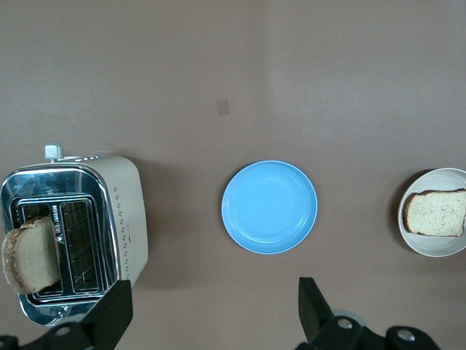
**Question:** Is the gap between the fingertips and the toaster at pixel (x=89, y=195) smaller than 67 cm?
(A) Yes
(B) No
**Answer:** A

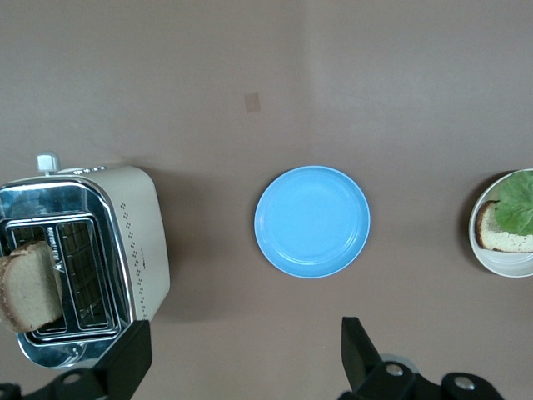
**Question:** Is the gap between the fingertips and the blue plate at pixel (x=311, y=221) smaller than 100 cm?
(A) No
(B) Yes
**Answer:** B

